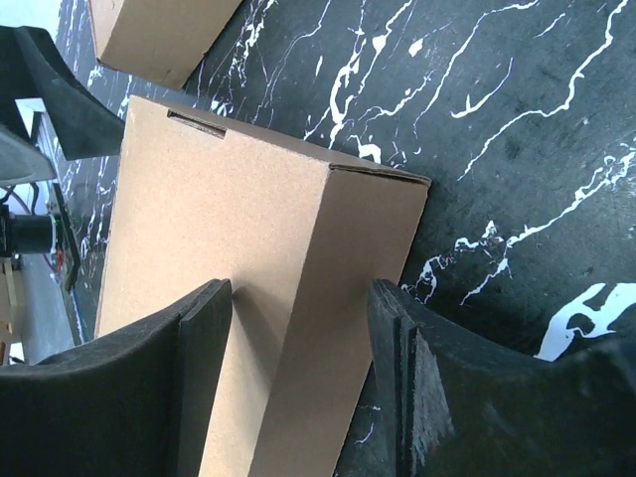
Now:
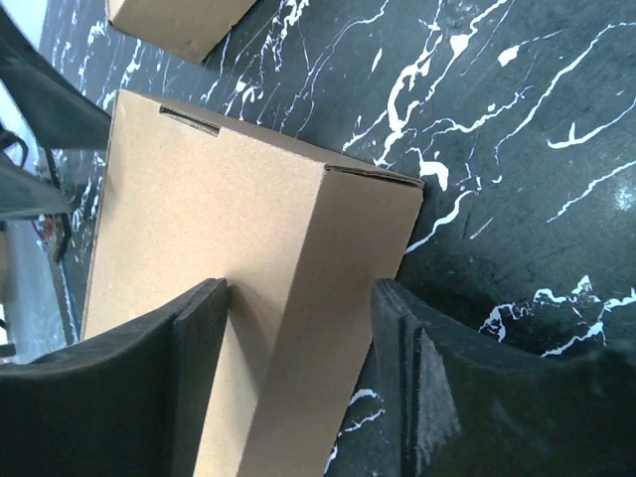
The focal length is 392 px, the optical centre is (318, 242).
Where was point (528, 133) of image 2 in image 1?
[436, 108]
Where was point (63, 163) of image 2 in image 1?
[70, 198]
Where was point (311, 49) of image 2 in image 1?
[268, 64]
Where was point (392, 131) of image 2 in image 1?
[335, 124]
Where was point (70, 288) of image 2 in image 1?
[80, 314]
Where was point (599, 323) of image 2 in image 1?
[505, 259]
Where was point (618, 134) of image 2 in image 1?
[500, 99]
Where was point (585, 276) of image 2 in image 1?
[490, 221]
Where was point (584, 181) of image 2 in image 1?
[481, 141]
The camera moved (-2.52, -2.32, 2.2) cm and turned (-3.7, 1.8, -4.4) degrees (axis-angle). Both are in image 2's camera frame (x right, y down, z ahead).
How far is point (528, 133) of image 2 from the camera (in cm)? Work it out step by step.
Match in image 1: (436, 108)
Lens distortion: small
Corrected for the turn = (436, 108) rotated by (3.7, -1.8, 4.4) degrees = (436, 90)
Shift in x = 436 − 528 = -92 px
Pixels from centre = 436 − 318 = 118 px
Depth = (focal length × move right − pixels from centre × move ahead) ÷ shift = (392 × (-2.52) − 118 × 2.2) ÷ (-92) = (-987.84 − 259.6) ÷ (-92) = -1247.44 ÷ (-92) = 13.6 cm
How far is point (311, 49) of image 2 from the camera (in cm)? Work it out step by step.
Match in image 1: (268, 64)
Lens distortion: small
Corrected for the turn = (268, 64) rotated by (3.7, -1.8, 4.4) degrees = (269, 28)
Shift in x = 269 − 311 = -42 px
Pixels from centre = 269 − 318 = -49 px
Depth = (focal length × move right − pixels from centre × move ahead) ÷ shift = (392 × (-2.52) − (-49) × 2.2) ÷ (-42) = (-987.84 − (-107.8)) ÷ (-42) = -880.04 ÷ (-42) = 21.0 cm
